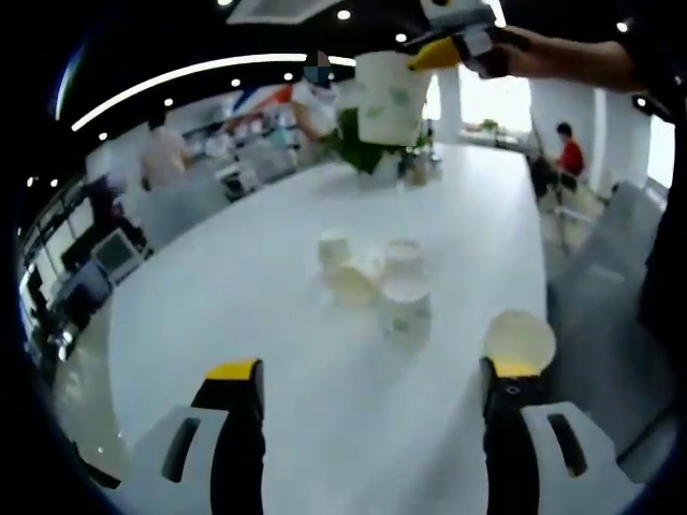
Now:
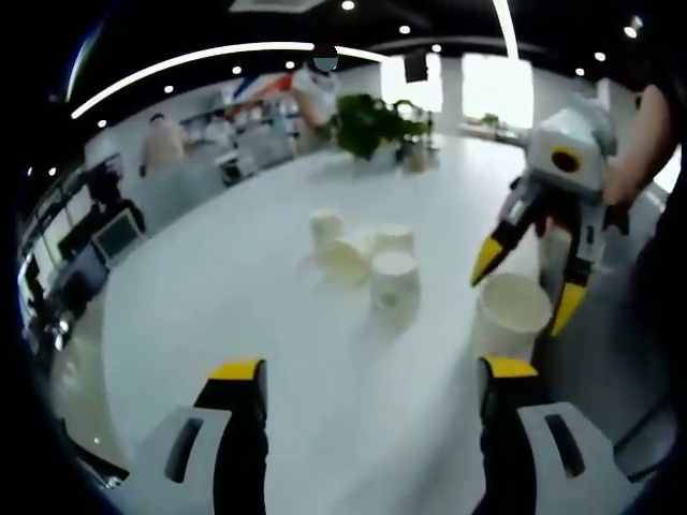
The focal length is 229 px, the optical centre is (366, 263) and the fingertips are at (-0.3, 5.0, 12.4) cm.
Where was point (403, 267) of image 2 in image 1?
[414, 294]
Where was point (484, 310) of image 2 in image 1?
[495, 343]
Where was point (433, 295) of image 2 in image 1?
[443, 316]
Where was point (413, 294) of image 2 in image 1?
[425, 319]
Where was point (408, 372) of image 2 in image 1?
[420, 395]
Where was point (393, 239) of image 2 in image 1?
[403, 261]
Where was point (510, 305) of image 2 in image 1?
[521, 340]
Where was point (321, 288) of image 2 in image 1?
[329, 309]
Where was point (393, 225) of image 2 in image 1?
[402, 247]
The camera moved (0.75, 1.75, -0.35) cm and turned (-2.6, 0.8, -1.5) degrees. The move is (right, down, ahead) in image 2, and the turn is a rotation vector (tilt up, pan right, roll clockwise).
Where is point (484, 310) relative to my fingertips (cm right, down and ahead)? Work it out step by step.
In image 1: (495, 343)
Lens distortion: too large to triangulate
Depth by eye ≈ 17.6 cm
Right of the camera ≈ 10.1 cm
Down from the camera ≈ 4.0 cm
Offset = (right, down, depth) - fingertips = (10.1, 4.0, 17.6) - (-0.3, 5.0, 12.4) = (10.4, -1.0, 5.2) cm
Between the fingers? no
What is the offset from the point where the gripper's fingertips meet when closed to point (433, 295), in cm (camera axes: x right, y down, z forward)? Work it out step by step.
In image 1: (443, 316)
Lens distortion: too large to triangulate
Depth by eye ≈ 31.9 cm
Right of the camera ≈ 9.5 cm
Down from the camera ≈ 4.6 cm
Offset = (right, down, depth) - fingertips = (9.5, 4.6, 31.9) - (-0.3, 5.0, 12.4) = (9.8, -0.4, 19.5) cm
Between the fingers? no
